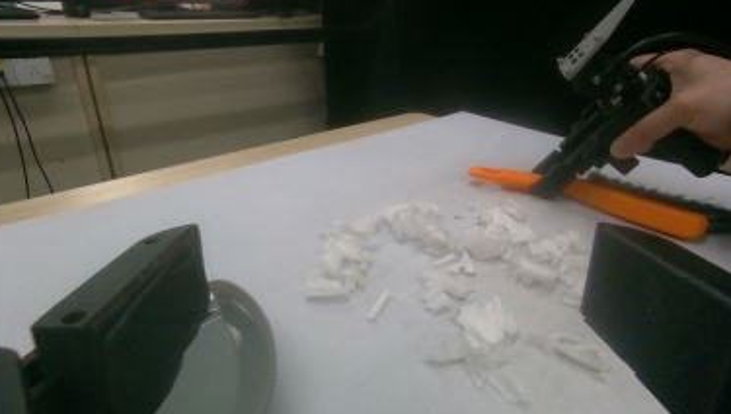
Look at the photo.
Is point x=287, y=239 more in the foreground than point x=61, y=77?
Yes.
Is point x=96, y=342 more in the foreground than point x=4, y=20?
Yes.
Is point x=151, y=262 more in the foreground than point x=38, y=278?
Yes.
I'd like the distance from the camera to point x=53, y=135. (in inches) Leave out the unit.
47.3
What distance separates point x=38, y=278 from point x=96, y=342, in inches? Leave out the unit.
11.5
